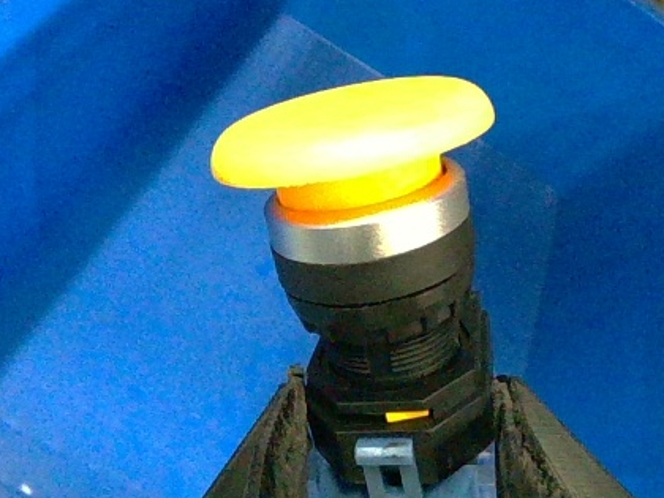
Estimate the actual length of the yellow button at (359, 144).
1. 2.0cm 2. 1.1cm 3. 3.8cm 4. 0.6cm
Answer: 3. 3.8cm
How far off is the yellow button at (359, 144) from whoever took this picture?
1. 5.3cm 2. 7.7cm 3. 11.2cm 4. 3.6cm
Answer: 2. 7.7cm
